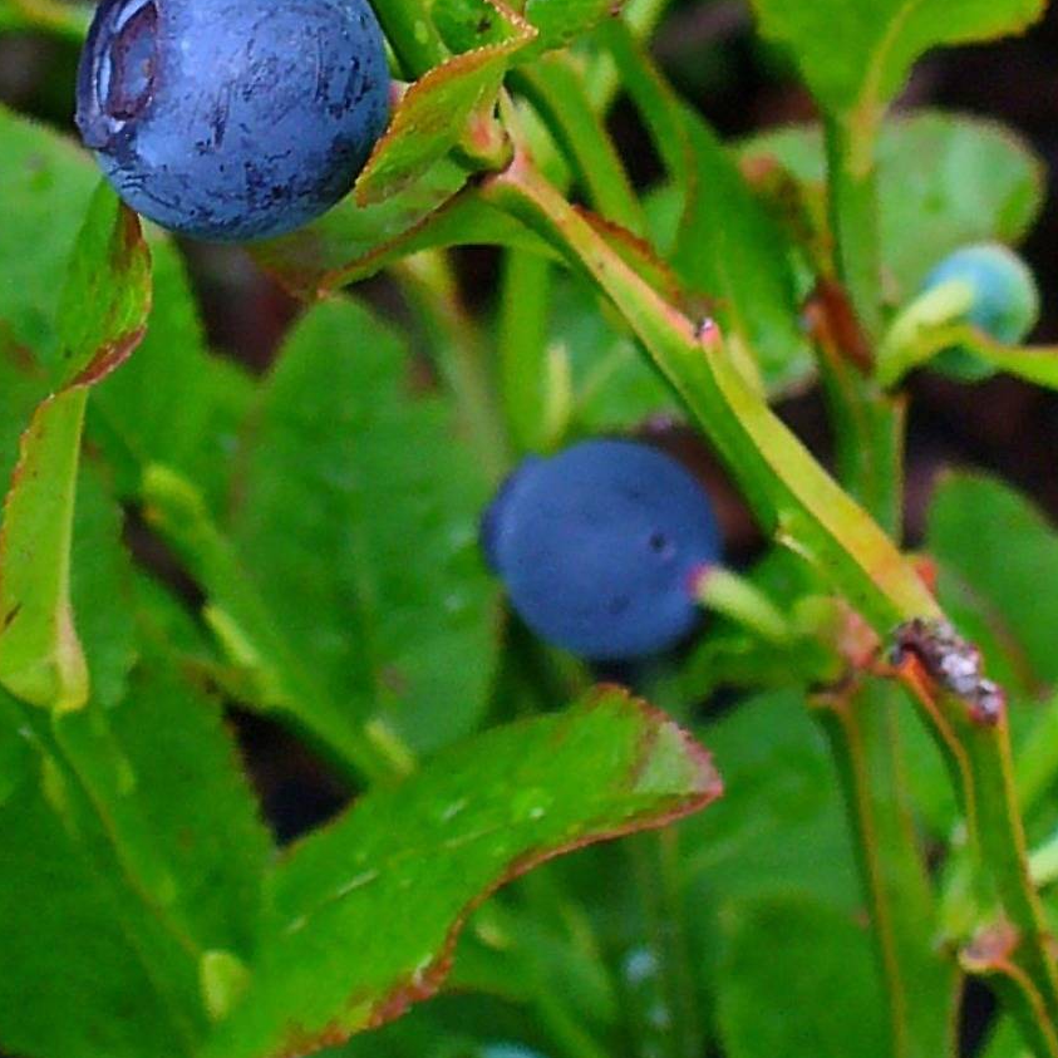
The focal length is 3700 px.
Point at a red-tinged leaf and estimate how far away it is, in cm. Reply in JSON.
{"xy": [441, 869], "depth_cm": 10.3}
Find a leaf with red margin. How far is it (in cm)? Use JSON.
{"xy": [53, 468], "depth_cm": 9.5}
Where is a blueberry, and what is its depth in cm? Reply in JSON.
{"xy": [232, 88], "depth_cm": 8.7}
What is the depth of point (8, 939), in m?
0.119
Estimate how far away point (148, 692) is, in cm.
11.5
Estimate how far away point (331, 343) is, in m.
0.140
